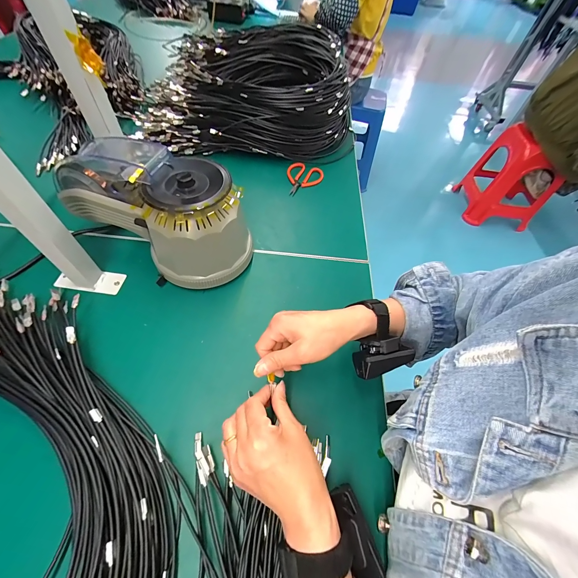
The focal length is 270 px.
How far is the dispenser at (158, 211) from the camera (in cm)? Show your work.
Opposite edges: (84, 145), (250, 262)
Physical size ≈ 32.0 cm
Size in the image = sqrt((250 - 84)^2 + (262 - 145)^2) = 203 px
Distance = focal length * physical size / size in the image = 270 * 32.0 / 203 = 42.6 cm
